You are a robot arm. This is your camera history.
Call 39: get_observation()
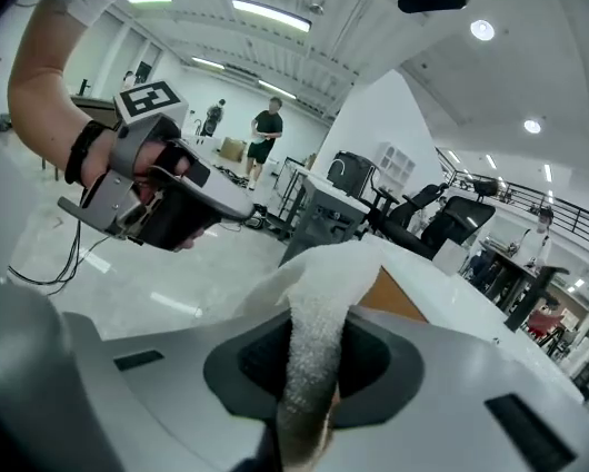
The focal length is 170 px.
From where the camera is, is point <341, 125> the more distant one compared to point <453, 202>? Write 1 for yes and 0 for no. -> 1
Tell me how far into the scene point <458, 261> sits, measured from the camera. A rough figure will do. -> roughly 0.4 m
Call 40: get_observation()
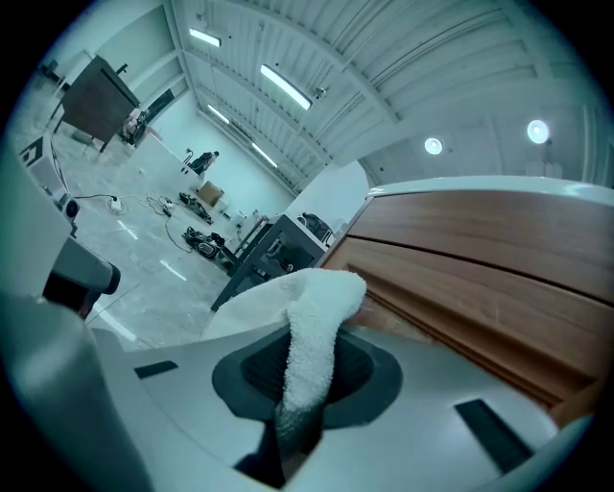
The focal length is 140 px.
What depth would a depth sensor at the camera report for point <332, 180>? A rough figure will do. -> roughly 3.2 m
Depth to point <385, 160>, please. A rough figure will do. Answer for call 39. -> roughly 3.4 m
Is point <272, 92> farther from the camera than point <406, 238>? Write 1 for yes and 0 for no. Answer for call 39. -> 1
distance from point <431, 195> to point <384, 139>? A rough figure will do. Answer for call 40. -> roughly 2.5 m
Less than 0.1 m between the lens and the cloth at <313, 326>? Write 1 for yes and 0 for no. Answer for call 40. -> 1
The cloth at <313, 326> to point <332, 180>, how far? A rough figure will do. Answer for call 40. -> roughly 3.6 m
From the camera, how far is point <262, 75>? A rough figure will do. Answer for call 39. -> roughly 3.8 m
